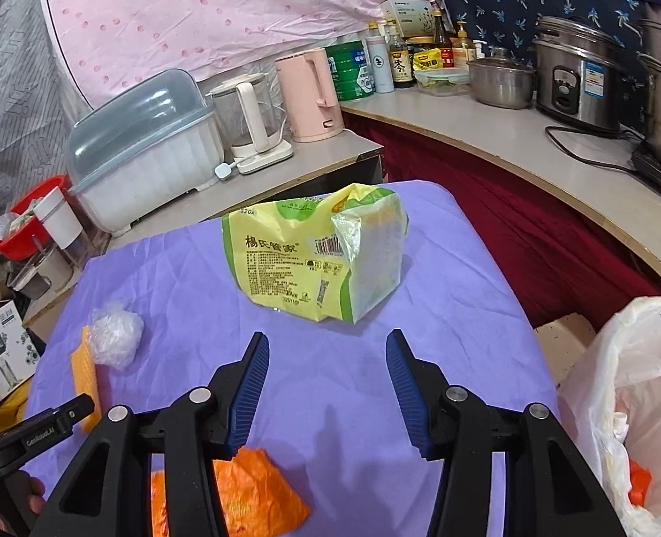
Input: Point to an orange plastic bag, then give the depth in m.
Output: (250,496), 0.137 meters
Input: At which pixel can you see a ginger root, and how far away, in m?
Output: not visible
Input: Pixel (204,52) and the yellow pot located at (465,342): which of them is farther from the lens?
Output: yellow pot not visible
